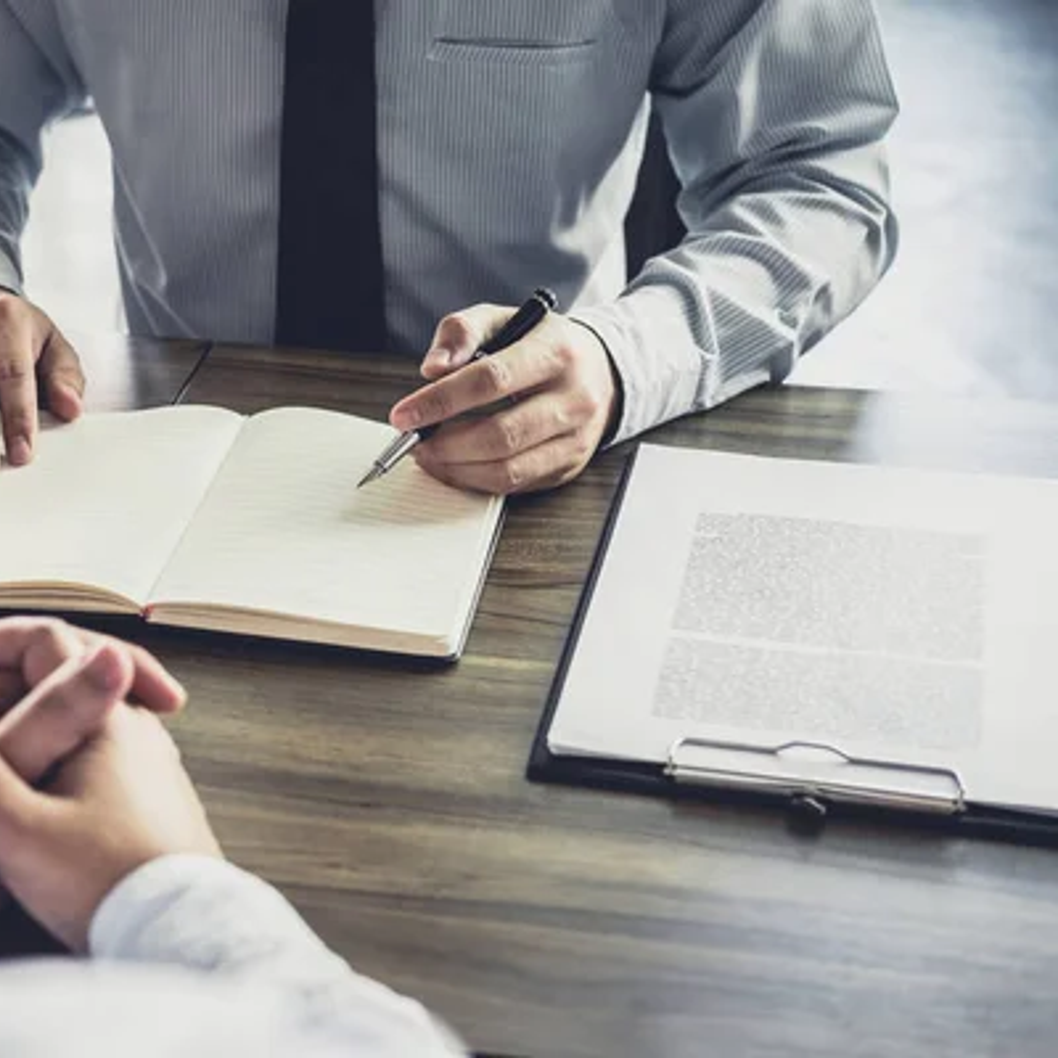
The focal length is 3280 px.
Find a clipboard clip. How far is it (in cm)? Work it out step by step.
Location: (815, 776)
Edge pixels: (667, 757), (964, 794)
Size in the image = sqrt((964 - 667)^2 + (794 - 757)^2) = 299 px
Real size: about 12.3 cm
Distance = focal length * real size / size in the image = 3280 * 12.3 / 299 = 134.9 cm
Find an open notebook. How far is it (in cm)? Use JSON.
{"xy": [210, 530], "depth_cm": 154.3}
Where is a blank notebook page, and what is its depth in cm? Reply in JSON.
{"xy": [67, 509], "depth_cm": 157.2}
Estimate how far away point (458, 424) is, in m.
1.597
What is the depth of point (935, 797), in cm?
133.6
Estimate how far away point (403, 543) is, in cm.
153.2
